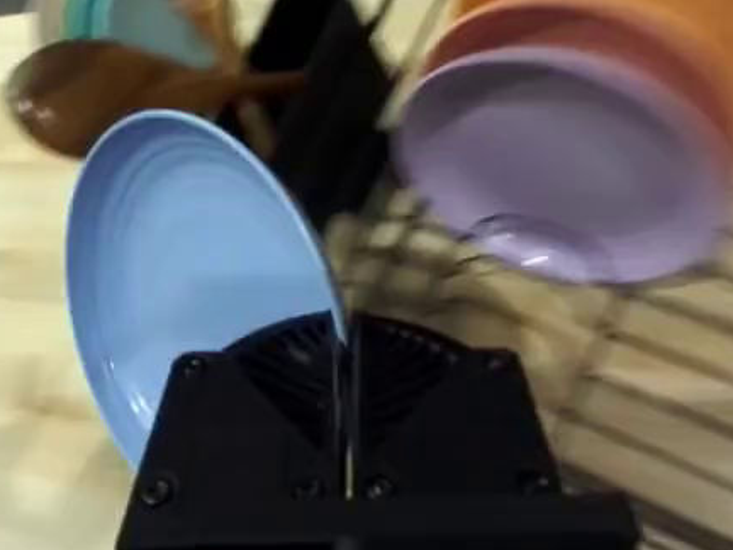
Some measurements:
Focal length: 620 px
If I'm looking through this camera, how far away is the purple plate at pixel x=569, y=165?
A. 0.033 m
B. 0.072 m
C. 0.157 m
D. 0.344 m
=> D. 0.344 m
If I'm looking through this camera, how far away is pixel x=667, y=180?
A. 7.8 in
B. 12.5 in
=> B. 12.5 in
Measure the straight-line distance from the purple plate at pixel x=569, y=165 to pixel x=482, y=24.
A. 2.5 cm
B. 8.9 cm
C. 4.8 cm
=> B. 8.9 cm
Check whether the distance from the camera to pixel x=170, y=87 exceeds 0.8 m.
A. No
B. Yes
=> A. No
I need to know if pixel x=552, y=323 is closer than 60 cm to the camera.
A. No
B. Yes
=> B. Yes
